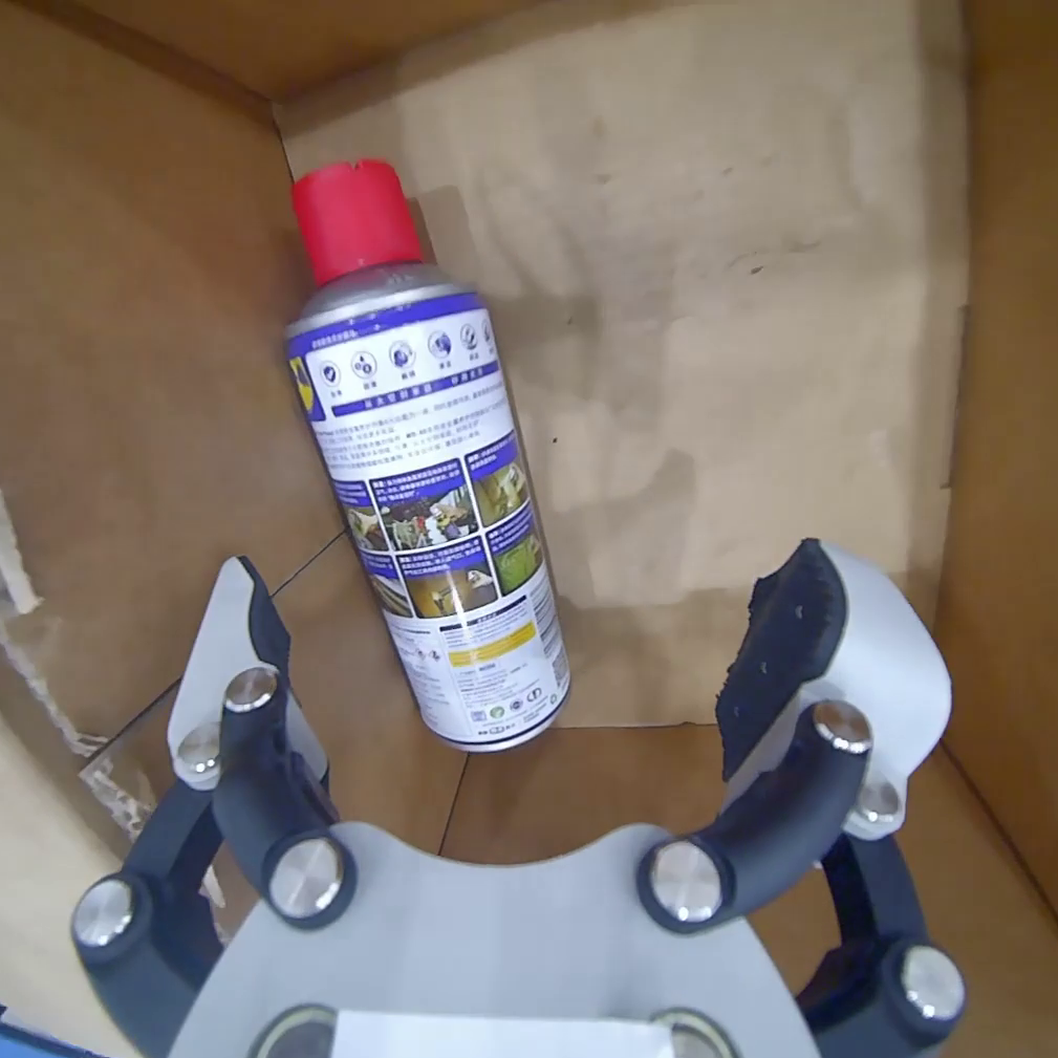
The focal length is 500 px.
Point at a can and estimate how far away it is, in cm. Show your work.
Pixel: (432, 501)
Endpoints: (327, 166), (528, 742)
Size in pixels = √((528 − 327)² + (742 − 166)²) = 610 px
True size ≈ 19.6 cm
Depth = focal length × true size / size in pixels = 500 × 19.6 / 610 = 16.1 cm
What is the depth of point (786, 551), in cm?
20.7
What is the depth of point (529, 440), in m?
0.203
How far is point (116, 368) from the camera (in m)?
0.103
